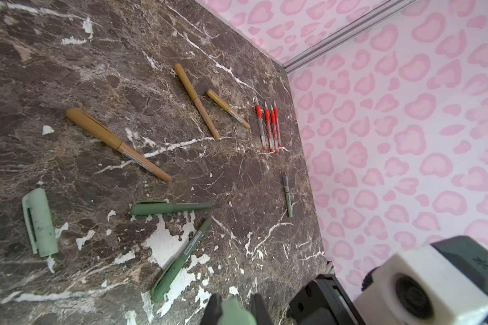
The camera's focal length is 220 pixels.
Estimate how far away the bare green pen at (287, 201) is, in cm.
59.6
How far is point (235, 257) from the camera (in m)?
0.405
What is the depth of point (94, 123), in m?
0.244
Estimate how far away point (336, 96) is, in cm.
77.2
